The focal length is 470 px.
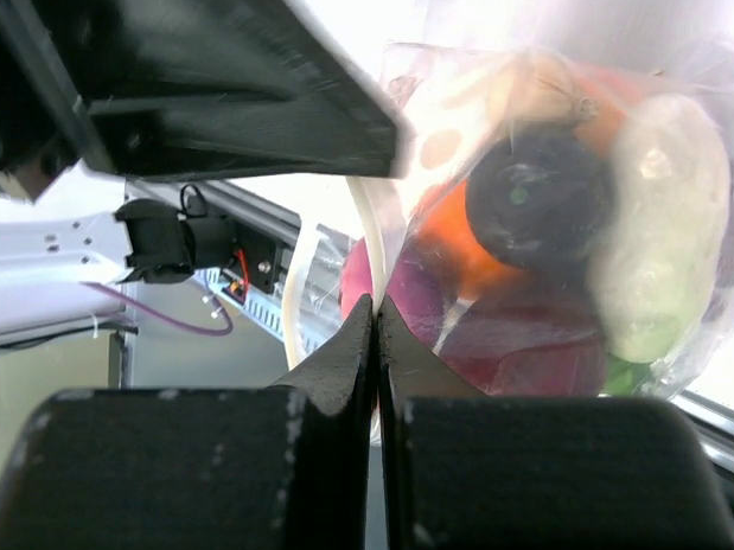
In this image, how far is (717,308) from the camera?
0.956 ft

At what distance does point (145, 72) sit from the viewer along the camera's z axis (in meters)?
0.124

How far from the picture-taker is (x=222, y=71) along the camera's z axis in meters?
0.123

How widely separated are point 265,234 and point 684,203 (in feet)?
1.368

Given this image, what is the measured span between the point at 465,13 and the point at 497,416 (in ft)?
1.350

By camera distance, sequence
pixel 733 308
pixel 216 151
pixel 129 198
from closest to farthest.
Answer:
pixel 216 151
pixel 733 308
pixel 129 198

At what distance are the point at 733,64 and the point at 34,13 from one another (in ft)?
1.137

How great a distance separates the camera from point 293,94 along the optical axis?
0.127 metres

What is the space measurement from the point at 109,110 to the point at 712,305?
0.342 m

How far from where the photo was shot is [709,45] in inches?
10.87

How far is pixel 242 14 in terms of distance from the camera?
113mm

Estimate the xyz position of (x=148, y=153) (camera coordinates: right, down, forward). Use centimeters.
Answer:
(-6.7, -3.7, 13.9)

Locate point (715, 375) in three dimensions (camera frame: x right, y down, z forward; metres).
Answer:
(0.227, 0.066, 0.297)

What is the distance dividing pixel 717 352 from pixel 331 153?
0.973 ft

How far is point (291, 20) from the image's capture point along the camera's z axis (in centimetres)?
12.3

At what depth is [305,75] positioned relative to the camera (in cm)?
12.4

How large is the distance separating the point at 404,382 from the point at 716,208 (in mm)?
284

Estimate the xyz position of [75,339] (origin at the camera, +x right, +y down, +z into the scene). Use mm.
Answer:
(-480, 105, 753)

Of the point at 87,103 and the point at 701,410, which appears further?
the point at 701,410

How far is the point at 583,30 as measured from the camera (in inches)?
12.54

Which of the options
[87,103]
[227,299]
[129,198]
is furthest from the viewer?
[129,198]

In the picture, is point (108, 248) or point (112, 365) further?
point (112, 365)
